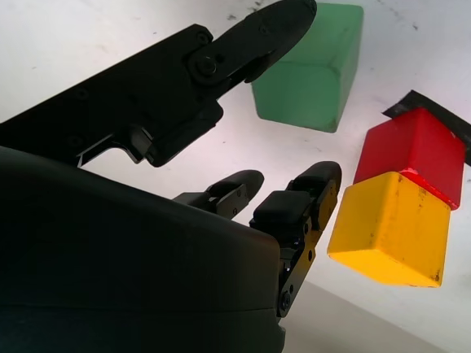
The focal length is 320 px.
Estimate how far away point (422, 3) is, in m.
0.15
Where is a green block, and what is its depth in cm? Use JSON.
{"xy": [310, 67], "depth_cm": 14.6}
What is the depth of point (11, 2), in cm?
28.8
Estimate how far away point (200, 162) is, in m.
0.41
